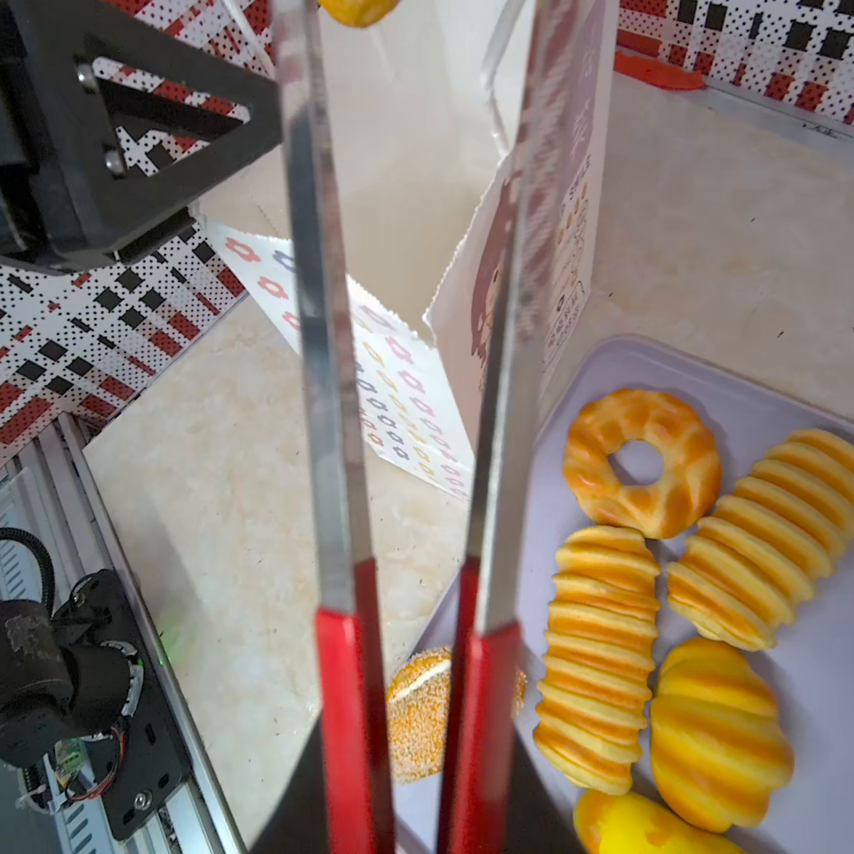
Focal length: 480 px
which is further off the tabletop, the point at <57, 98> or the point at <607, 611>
The point at <57, 98>
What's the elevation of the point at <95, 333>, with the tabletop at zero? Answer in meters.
About 0.044 m
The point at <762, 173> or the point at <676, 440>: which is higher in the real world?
The point at <676, 440>
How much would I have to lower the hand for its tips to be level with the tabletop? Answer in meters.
About 0.279 m
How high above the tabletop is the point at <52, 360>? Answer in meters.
About 0.055 m
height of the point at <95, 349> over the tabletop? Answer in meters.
About 0.031 m
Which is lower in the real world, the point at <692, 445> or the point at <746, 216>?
The point at <746, 216>
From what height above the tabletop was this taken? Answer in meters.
About 0.381 m
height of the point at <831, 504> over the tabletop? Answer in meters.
About 0.041 m
